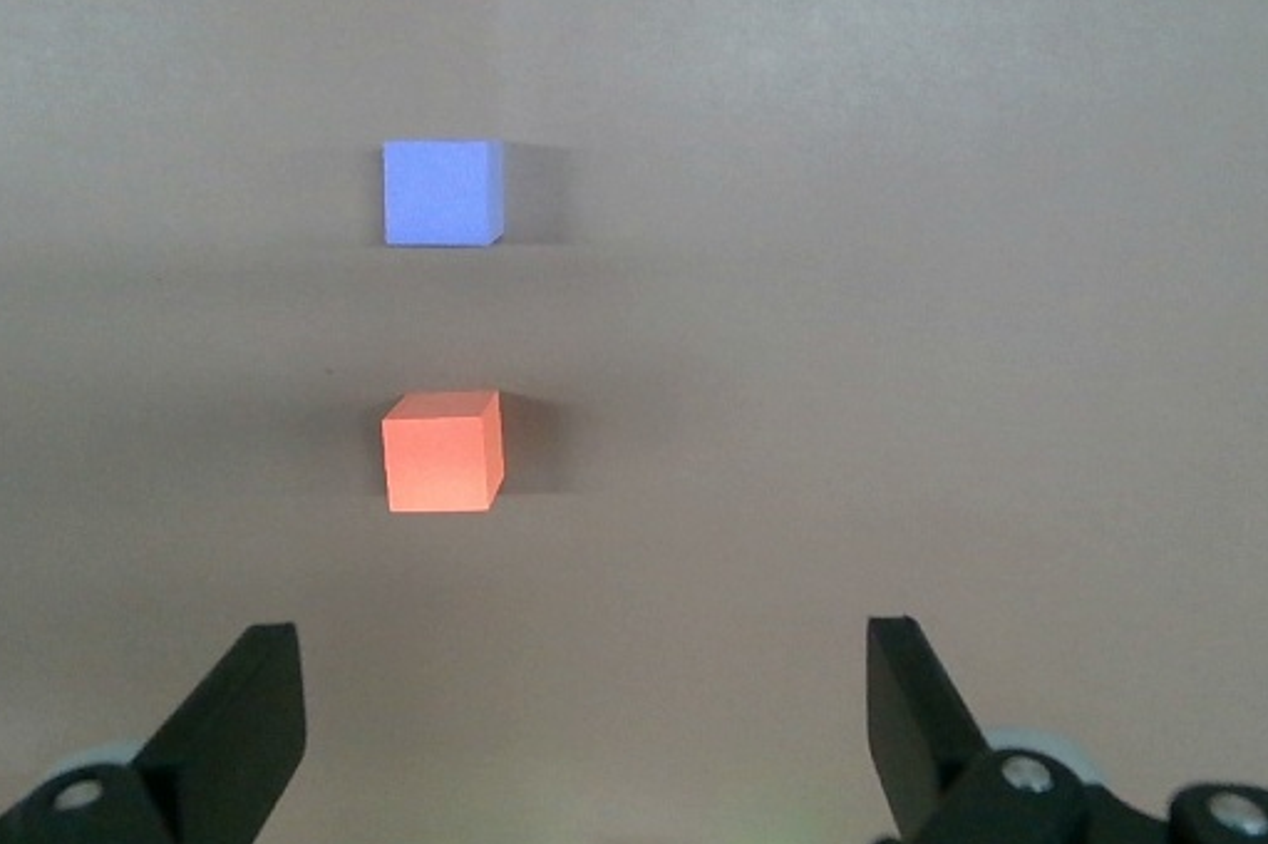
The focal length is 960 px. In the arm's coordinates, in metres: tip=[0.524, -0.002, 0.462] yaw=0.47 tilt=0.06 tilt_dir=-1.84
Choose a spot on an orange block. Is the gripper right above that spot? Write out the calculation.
Orange block: pixel (440, 433)
Spot straight below the gripper: (654, 264)
Gap right in the picture ≈ -0.129 m
Gap up in the picture ≈ -0.096 m
Picture right, in the arm's axes = (cos(yaw), sin(yaw)) = (cos(0.47), sin(0.47)) = (0.892, 0.453)
Picture up, in the arm's axes = (-sin(yaw), cos(yaw)) = (-0.453, 0.892)
Move = gap right × picture right + gap up × picture up = -0.129 × (0.892, 0.453) + (-0.096) × (-0.453, 0.892) = (-0.072, -0.144) m
Target = tip + move = (0.524, -0.002) + (-0.072, -0.144) = (0.452, -0.146) m
Length of the move = √((-0.072)² + (-0.144)²) = 0.161 m
Lined up (within 0.02 m)? 0.161 ≥ 0.02, so no
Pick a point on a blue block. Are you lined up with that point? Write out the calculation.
Blue block: pixel (440, 184)
Spot straight below the gripper: (654, 264)
Gap right in the picture ≈ -0.120 m
Gap up in the picture ≈ 0.054 m
Picture right, in the arm's axes = (cos(yaw), sin(yaw)) = (cos(0.47), sin(0.47)) = (0.892, 0.453)
Picture up, in the arm's axes = (-sin(yaw), cos(yaw)) = (-0.453, 0.892)
Move = gap right × picture right + gap up × picture up = -0.120 × (0.892, 0.453) + 0.054 × (-0.453, 0.892) = (-0.132, -0.006) m
Target = tip + move = (0.524, -0.002) + (-0.132, -0.006) = (0.392, -0.008) m
Length of the move = √((-0.132)² + (-0.006)²) = 0.132 m
Lined up (within 0.02 m)? 0.132 ≥ 0.02, so no
